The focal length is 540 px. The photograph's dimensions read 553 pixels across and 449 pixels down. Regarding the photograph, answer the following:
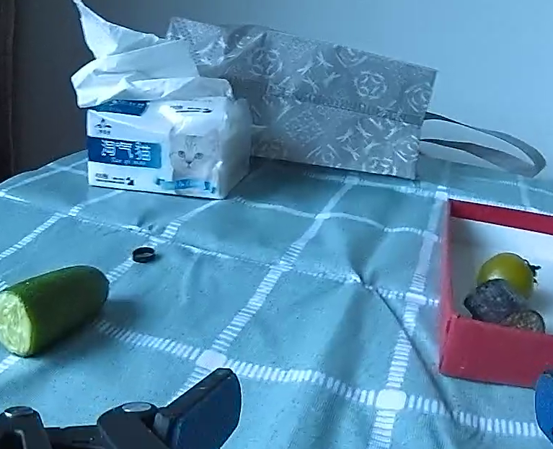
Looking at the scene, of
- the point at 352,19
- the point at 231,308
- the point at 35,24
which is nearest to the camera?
the point at 231,308

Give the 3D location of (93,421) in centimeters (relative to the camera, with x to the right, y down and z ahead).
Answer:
(-8.1, 8.1, 21.1)

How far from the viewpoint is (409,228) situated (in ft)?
1.405

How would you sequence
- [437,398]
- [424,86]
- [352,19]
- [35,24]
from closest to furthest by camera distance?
[437,398] → [424,86] → [352,19] → [35,24]

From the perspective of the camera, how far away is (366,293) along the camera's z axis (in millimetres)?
323

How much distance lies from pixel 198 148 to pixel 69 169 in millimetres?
160

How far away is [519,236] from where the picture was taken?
1.293 ft

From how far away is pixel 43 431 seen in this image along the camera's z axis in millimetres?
89

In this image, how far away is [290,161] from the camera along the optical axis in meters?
0.541

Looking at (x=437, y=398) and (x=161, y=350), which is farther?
(x=161, y=350)

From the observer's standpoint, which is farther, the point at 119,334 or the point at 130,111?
the point at 130,111

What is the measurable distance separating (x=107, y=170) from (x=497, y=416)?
1.231 ft

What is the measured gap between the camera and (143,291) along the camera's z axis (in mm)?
313

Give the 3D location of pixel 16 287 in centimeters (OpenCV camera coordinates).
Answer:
(-13.0, 2.9, 24.4)

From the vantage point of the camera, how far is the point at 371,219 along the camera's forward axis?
1.445 feet

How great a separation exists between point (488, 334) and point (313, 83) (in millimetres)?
368

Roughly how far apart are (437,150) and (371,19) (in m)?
0.266

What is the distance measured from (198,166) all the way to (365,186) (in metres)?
0.167

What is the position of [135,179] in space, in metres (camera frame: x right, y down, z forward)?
(-0.124, -0.040, 0.463)

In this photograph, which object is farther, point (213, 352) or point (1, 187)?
point (1, 187)

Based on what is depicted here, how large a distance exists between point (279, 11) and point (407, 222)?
52.1 centimetres

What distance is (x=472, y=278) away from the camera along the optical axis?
0.342 meters

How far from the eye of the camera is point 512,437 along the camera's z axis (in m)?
0.210
